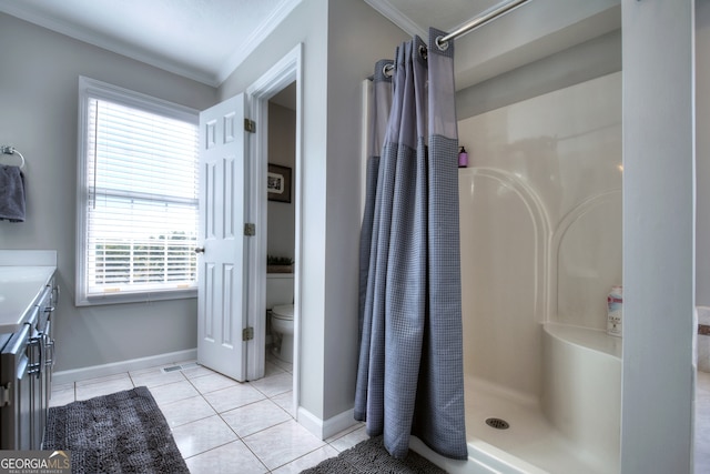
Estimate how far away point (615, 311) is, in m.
1.52
